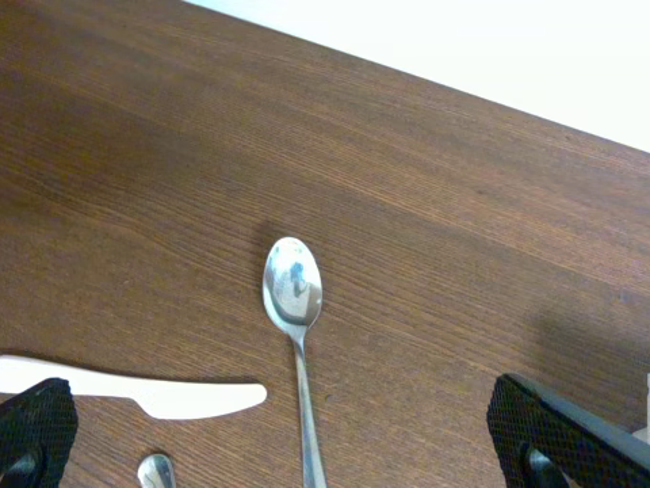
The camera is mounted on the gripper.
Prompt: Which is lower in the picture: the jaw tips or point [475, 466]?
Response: Point [475, 466].

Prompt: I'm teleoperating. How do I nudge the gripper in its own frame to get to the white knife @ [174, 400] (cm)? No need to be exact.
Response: Left: 7 cm, down: 14 cm, forward: 13 cm.

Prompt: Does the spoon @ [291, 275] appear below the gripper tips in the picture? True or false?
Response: False.

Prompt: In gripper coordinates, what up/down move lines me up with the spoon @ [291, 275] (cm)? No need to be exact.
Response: Down: 8 cm.

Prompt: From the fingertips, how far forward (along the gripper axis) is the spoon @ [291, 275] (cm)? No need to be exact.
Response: Around 19 cm.

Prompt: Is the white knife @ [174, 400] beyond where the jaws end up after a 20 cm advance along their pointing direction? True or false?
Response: False.

